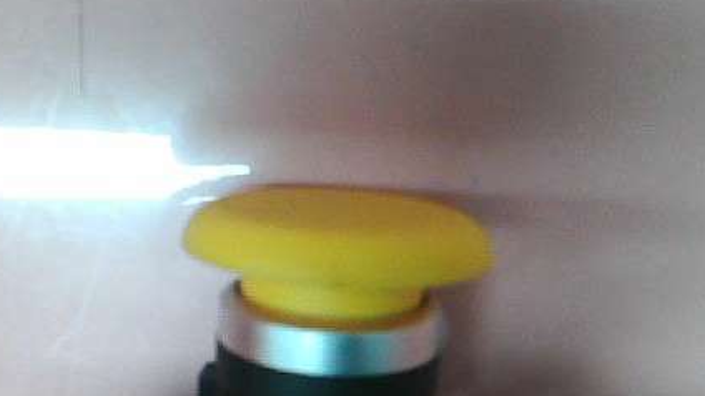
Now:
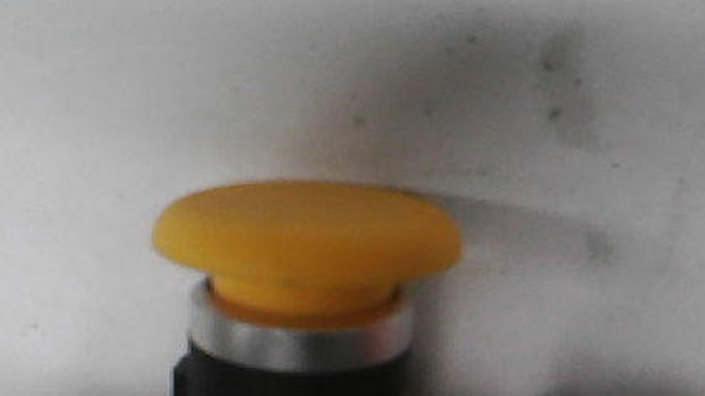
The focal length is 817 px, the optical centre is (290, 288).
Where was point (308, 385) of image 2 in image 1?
moved
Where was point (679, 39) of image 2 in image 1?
out of view
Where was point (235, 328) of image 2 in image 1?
moved
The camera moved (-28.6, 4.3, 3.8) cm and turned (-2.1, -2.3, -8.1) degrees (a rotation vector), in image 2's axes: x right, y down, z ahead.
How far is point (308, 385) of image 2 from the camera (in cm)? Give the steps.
Match in image 1: it moved, so can't triangulate
Depth ≈ 9.7 cm
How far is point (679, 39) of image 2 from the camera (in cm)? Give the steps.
Match in image 1: out of view, so can't triangulate
Depth ≈ 11.4 cm
